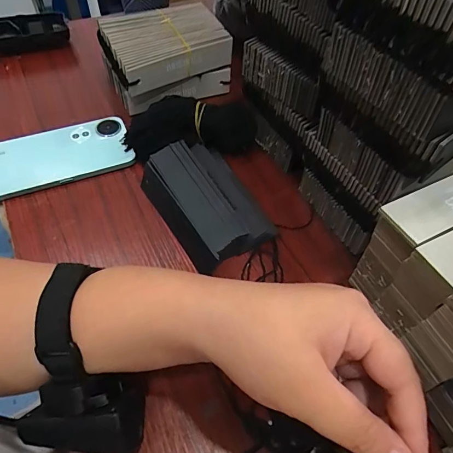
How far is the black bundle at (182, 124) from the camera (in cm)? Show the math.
Edge pixels: (125, 135), (256, 124)
Actual size ≈ 14.1 cm
Apparent size = √((256 - 125)² + (135 - 124)²) = 131 px
Focal length ≈ 370 px
Distance = focal length · actual size / apparent size = 370 · 14.1 / 131 = 39.8 cm
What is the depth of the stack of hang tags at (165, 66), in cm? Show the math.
Edge pixels: (108, 69), (233, 39)
Actual size ≈ 15.2 cm
Apparent size = √((233 - 108)² + (69 - 39)²) = 129 px
Distance = focal length · actual size / apparent size = 370 · 15.2 / 129 = 43.6 cm
